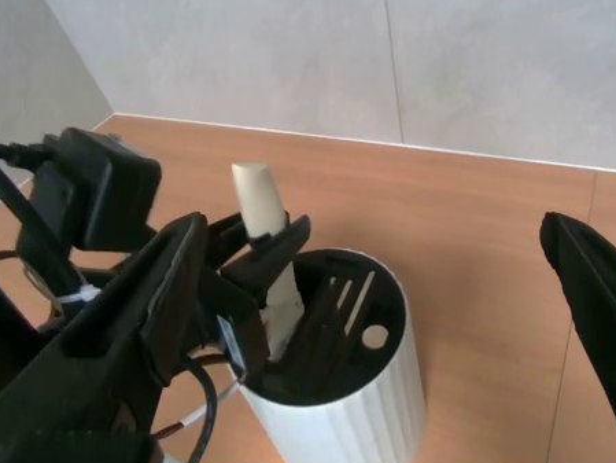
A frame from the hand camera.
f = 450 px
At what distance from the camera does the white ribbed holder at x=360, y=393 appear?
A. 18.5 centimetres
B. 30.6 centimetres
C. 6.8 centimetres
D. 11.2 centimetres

B

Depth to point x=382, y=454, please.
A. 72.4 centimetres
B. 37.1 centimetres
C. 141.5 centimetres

B

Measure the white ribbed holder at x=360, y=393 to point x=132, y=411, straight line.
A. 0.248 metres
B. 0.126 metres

A

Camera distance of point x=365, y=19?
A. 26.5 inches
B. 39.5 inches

A

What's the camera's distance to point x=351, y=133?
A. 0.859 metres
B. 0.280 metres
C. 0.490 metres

A

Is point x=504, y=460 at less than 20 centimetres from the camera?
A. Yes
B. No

B

